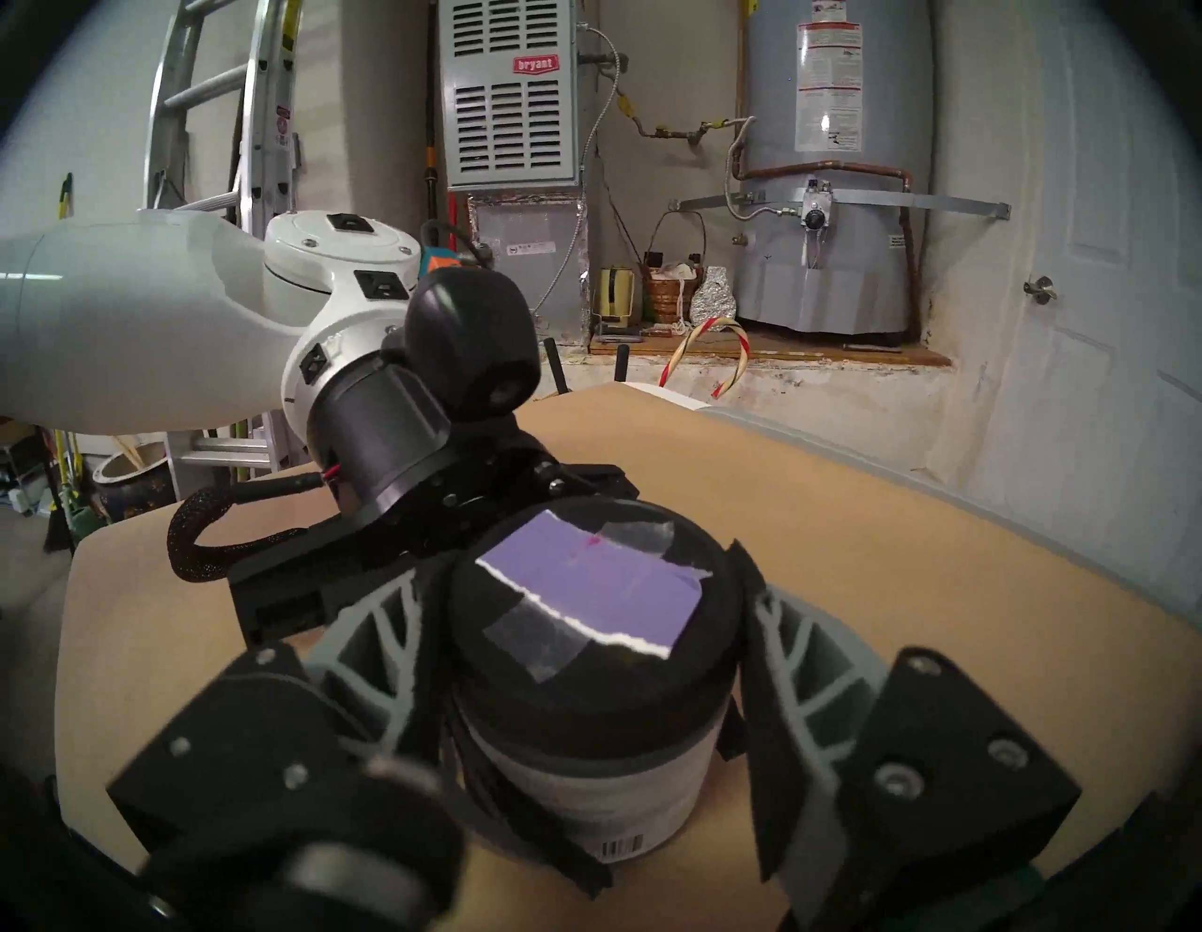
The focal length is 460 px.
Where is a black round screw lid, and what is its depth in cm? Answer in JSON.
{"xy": [626, 702], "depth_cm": 7.4}
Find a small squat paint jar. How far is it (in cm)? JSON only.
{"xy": [595, 768], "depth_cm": 7.9}
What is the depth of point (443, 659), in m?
0.089
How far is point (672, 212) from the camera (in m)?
1.668
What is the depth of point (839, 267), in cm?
126.4
